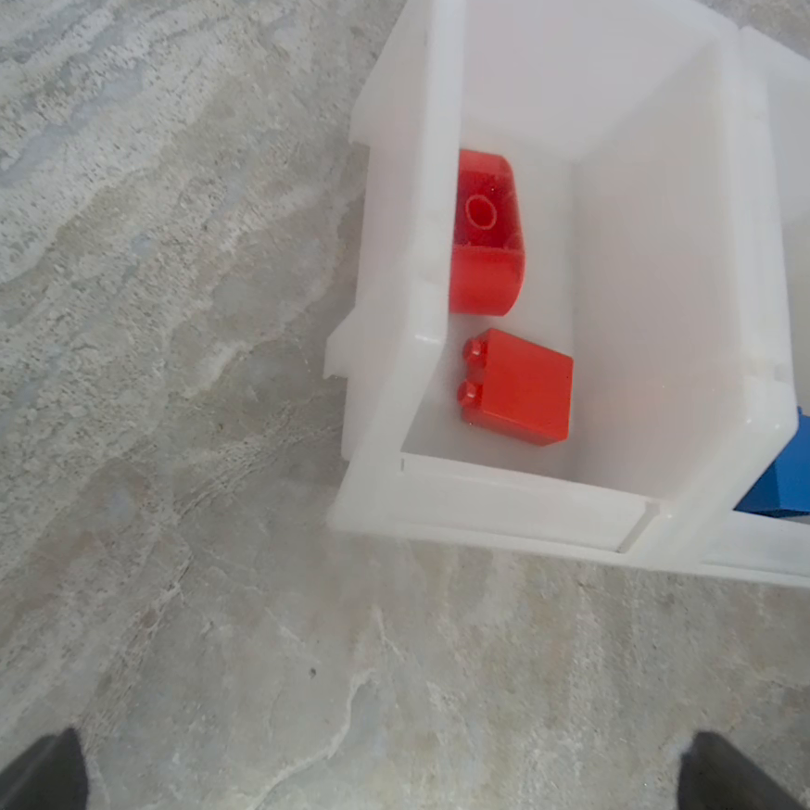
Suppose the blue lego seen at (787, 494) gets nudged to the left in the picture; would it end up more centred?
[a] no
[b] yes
b
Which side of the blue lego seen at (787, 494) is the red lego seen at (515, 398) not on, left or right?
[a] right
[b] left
a
